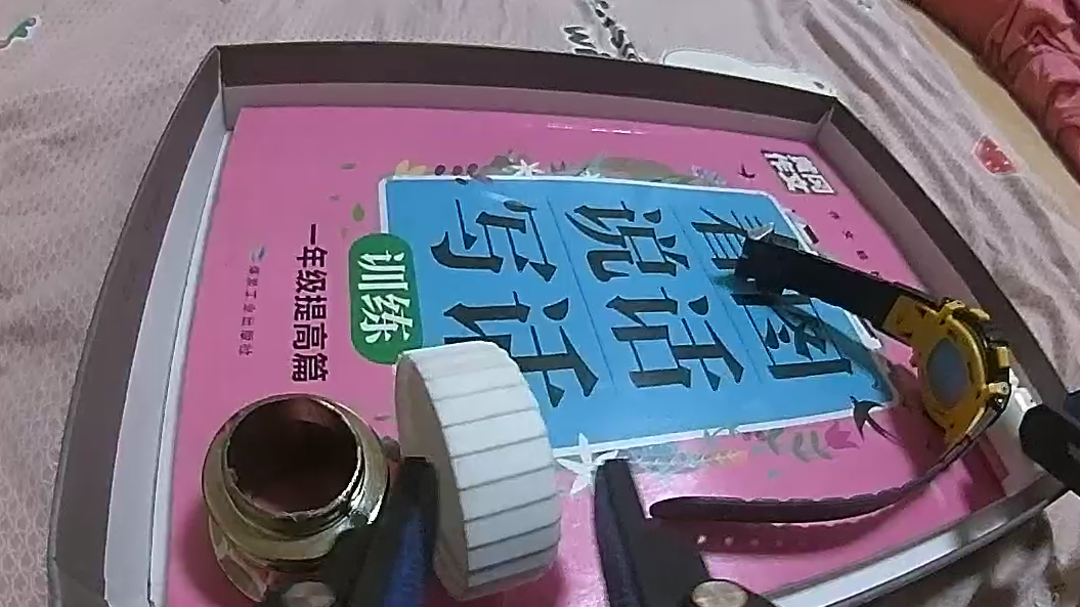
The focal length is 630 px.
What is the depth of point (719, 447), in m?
0.168
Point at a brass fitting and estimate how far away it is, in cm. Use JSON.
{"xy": [290, 491], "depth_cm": 10.6}
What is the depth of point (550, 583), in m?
0.135
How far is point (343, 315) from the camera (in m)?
0.175
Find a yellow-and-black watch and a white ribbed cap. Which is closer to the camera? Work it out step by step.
Yellow-and-black watch: pixel (955, 367), depth ≈ 17.3 cm
White ribbed cap: pixel (490, 482), depth ≈ 9.9 cm
Depths: 9.9 < 17.3
Closer to the camera: white ribbed cap
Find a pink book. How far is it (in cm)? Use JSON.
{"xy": [287, 184], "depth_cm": 20.7}
